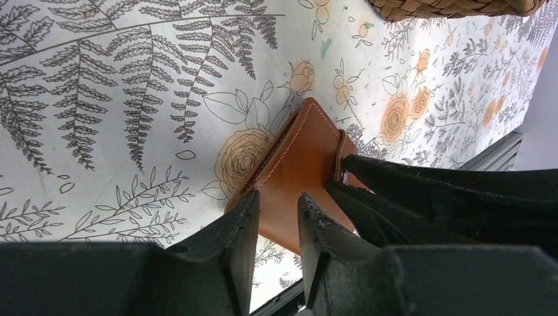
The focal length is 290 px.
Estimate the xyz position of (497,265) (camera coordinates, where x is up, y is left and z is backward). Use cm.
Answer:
(-1.2, -2.5, -3.2)

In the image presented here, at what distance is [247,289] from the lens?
99 millimetres

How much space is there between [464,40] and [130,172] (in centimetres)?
31.6

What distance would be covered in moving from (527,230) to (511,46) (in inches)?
14.49

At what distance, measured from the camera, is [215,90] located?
0.428 feet

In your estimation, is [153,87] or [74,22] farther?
[153,87]

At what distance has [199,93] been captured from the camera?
126mm

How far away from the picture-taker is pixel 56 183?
0.102 meters

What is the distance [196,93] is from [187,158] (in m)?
0.030

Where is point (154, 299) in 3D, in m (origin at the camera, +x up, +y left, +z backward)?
(-0.018, 0.016, -0.035)

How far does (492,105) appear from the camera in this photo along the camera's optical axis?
400 millimetres

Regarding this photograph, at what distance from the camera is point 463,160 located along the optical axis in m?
0.394

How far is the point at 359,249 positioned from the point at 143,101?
0.315 ft

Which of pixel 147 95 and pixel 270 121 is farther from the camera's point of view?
pixel 270 121

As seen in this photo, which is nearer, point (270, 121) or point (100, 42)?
point (100, 42)

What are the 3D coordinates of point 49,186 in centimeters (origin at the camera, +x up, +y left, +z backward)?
(-1.0, 8.2, -10.1)

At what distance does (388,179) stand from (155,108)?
12.7 centimetres

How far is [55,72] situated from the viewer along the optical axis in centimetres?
9.3

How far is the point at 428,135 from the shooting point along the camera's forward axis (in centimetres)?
29.3

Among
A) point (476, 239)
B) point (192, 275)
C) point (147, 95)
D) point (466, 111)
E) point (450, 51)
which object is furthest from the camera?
point (466, 111)

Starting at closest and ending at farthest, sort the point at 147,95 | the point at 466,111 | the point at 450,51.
the point at 147,95 → the point at 450,51 → the point at 466,111

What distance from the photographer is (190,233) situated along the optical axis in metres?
0.145

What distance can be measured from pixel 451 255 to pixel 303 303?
23.7 cm
